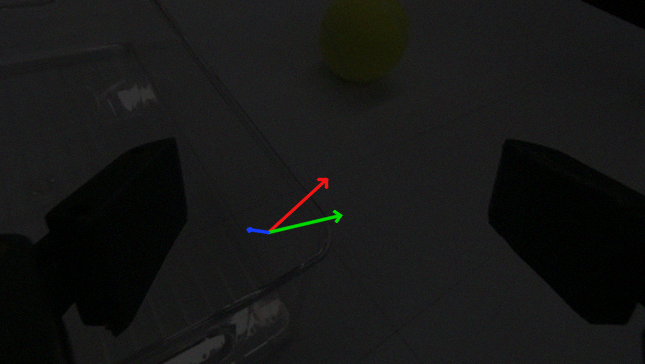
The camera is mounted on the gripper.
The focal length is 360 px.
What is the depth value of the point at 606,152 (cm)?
28.7 cm.
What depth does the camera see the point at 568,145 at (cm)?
28.5 cm.
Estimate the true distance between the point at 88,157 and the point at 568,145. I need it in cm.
33.6 cm.
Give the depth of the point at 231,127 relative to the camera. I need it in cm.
23.0 cm.
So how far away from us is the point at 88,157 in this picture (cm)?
19.4 cm.
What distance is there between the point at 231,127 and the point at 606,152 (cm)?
29.0 cm.
